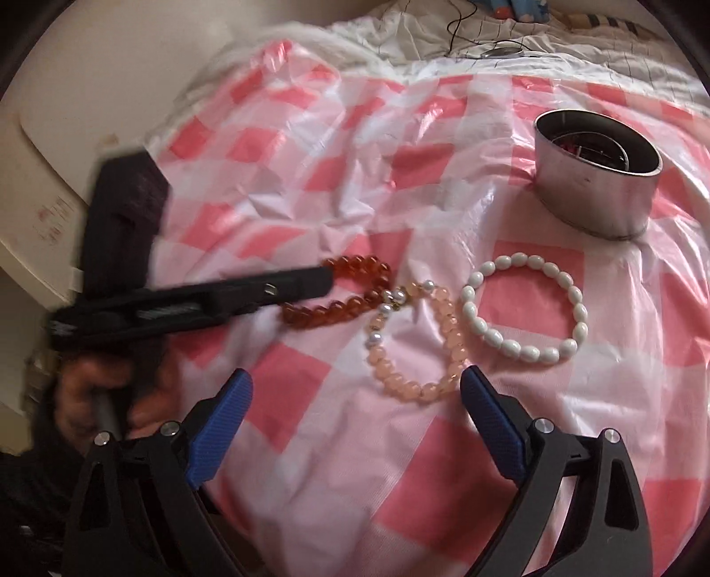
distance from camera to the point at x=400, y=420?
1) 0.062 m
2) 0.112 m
2) 0.112 m
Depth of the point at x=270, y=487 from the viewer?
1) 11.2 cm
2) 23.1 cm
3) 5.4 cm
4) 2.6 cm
1) 11.2 cm
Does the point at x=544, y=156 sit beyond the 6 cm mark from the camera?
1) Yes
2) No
1) Yes
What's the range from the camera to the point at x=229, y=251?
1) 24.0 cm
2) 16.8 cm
1) 24.0 cm
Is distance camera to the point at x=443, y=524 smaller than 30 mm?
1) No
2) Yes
1) No
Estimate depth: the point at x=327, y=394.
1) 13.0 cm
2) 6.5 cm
1) 13.0 cm
